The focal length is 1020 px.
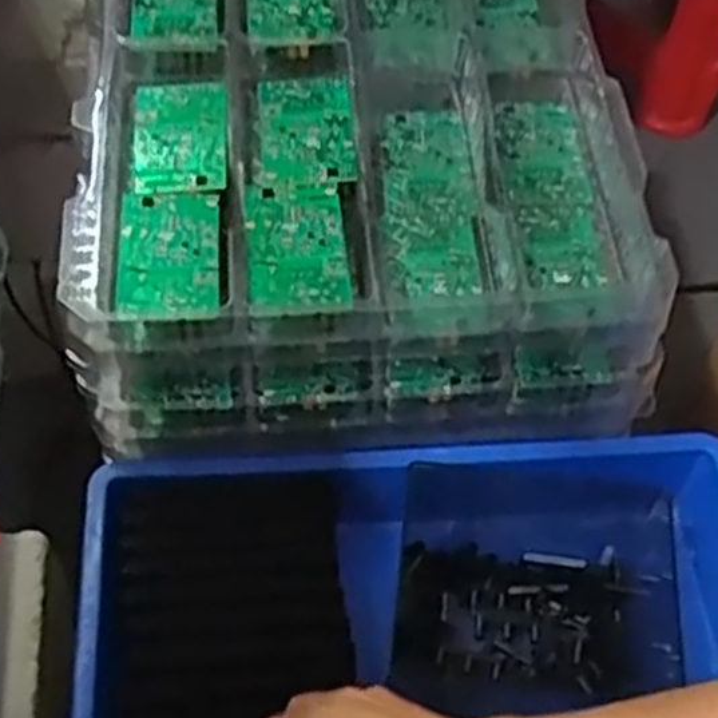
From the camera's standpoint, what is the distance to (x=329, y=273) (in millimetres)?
620

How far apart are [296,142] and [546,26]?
227mm

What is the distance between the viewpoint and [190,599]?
2.065 ft

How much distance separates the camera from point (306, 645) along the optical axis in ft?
2.023

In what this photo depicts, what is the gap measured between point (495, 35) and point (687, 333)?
0.678 meters

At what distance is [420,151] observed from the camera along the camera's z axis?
2.382 ft

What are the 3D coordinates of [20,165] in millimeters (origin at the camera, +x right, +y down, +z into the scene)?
(-367, -208, 1127)

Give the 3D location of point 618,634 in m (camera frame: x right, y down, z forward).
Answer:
(0.171, 0.181, 0.657)

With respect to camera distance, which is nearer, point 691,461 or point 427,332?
point 427,332

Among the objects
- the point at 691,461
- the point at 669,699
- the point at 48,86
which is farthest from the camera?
the point at 48,86

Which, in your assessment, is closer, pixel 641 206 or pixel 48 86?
pixel 641 206

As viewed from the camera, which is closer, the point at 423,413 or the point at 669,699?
the point at 669,699

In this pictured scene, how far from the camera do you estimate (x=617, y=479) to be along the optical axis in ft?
2.316

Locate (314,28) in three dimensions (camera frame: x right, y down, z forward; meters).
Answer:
(-0.031, -0.229, 0.736)

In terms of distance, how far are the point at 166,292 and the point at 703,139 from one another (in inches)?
50.08

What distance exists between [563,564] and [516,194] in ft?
0.821

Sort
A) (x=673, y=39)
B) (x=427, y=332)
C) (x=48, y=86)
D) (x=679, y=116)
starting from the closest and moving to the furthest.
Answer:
(x=427, y=332) → (x=48, y=86) → (x=673, y=39) → (x=679, y=116)

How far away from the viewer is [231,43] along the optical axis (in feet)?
2.365

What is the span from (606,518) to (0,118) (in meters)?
0.751

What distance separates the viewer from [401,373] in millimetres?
663

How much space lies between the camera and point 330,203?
2.128 ft

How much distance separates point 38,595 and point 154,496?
0.362ft

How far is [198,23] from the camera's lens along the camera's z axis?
2.437 feet
